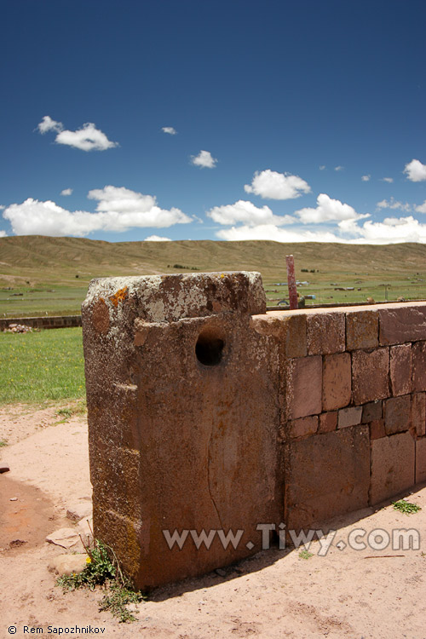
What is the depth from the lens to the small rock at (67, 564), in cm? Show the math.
Edge pixels: (48, 567), (86, 562)
Real size across the view: about 31.0 cm
Apparent size = sqrt((86 - 48)^2 + (567 - 562)^2) = 38 px
Focal length: about 500 px
Depth = focal length * real size / apparent size = 500 * 31.0 / 38 = 407.9 cm
